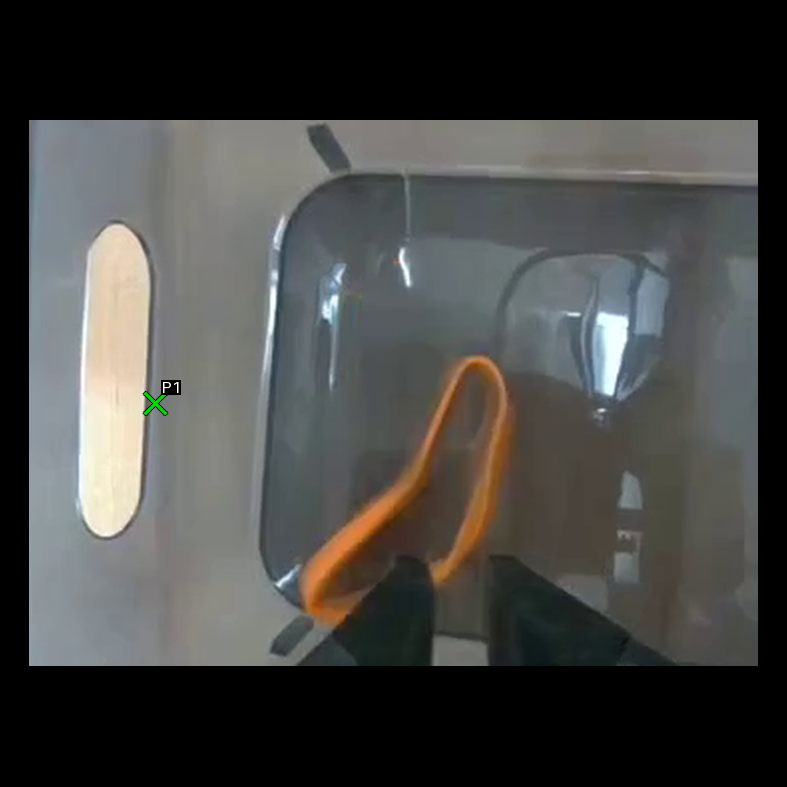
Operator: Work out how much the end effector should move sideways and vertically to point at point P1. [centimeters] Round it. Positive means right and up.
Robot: -8, +1
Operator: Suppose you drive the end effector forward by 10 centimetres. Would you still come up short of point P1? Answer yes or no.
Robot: no
